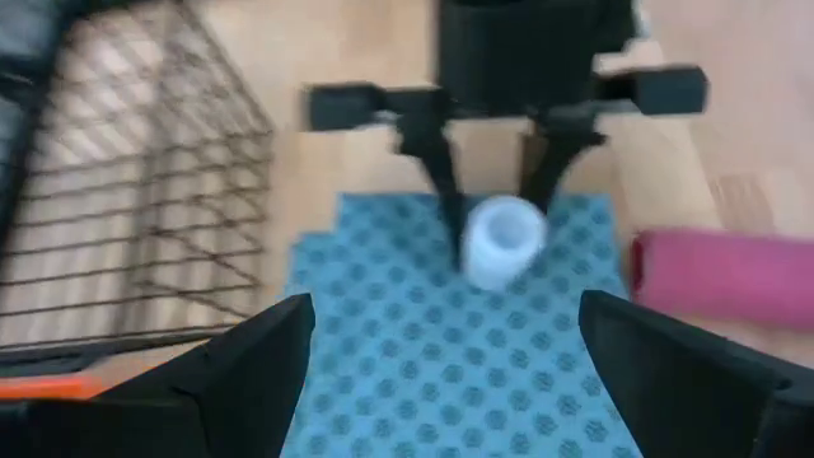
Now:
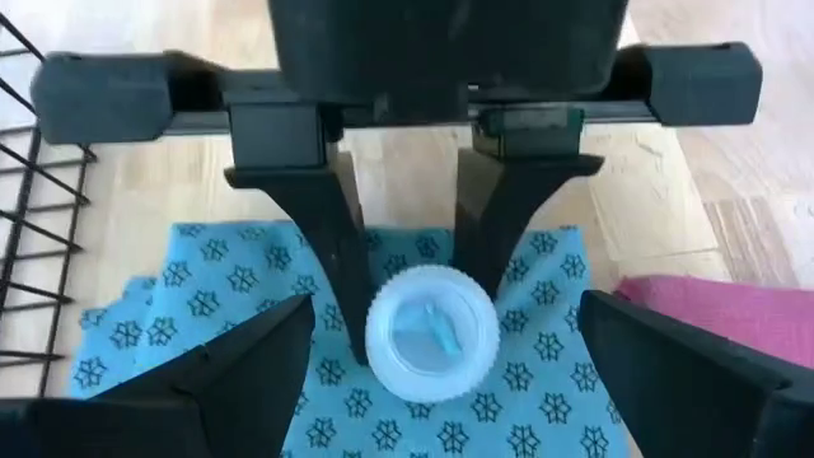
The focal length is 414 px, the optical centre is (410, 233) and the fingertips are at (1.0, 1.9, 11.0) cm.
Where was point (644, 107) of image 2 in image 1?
[632, 104]
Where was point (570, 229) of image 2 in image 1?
[599, 193]
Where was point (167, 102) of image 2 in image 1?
[369, 108]
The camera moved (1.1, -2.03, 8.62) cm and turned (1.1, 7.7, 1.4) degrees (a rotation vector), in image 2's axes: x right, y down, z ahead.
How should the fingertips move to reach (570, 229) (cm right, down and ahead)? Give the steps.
In image 1: (599, 193)
Lens distortion: small
Without the rotation = (599, 193) rotated by (-1.1, -7.7, -1.4) degrees = (534, 199)
Disparity in x = 534 - 570 = -36 px
Pixels from centre = 534 - 410 = 124 px
Depth = (focal length * move right - pixels from centre * move ahead) / disparity = (414 * 1.1 - 124 * 8.62) / (-36) = (455.4 - 1068.88) / (-36) = -613.48 / (-36) = 17.0 cm
Right of the camera = (x - centre x) * depth / focal length = (570 - 410) * 17.0 / 414 = 6.6 cm
Down from the camera = (y - centre y) * depth / focal length = (229 - 233) * 17.0 / 414 = -0.2 cm
From the fingertips = (right, down, depth) - fingertips = (6.6, -0.2, 17.0) - (1.0, 1.9, 11.0) = (5.6, -2.1, 6.0) cm
Between the fingers? no
